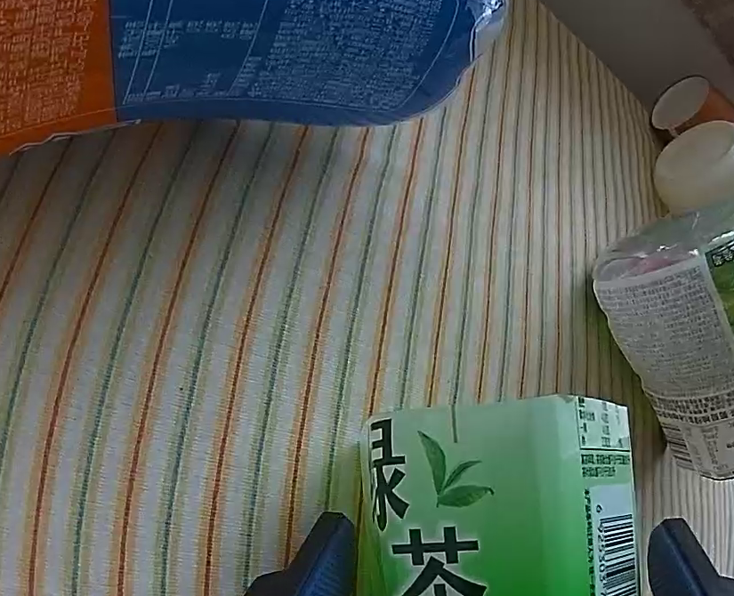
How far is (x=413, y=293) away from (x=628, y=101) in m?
0.247

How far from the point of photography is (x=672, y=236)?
187 millimetres

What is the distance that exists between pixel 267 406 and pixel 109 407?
0.119 feet

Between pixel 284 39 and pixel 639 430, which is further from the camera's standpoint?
pixel 639 430

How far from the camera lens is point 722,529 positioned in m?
0.237

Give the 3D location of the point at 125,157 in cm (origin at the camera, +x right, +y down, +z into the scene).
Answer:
(-5.7, -3.4, 11.7)

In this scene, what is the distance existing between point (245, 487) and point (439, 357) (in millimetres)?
68

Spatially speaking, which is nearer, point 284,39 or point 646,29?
point 284,39

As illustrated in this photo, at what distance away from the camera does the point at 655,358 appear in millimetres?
178

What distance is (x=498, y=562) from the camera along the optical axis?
84 mm

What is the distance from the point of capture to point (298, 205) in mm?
142

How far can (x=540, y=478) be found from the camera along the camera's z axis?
0.286 ft

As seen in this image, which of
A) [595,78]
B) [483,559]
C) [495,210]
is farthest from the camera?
[595,78]

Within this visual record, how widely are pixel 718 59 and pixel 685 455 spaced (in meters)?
0.302

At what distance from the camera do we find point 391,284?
15.3 cm

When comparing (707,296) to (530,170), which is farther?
(530,170)

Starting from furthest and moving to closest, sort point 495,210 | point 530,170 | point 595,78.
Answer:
point 595,78 → point 530,170 → point 495,210

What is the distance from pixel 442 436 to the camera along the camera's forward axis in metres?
0.095

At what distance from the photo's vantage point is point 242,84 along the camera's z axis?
98mm

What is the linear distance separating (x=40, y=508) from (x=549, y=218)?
0.197 metres

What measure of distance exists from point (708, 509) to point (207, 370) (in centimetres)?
25.9

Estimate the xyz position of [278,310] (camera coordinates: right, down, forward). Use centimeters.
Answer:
(-2.1, 0.3, 13.0)

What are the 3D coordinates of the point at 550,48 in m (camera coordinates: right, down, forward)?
(0.088, -0.136, 0.259)
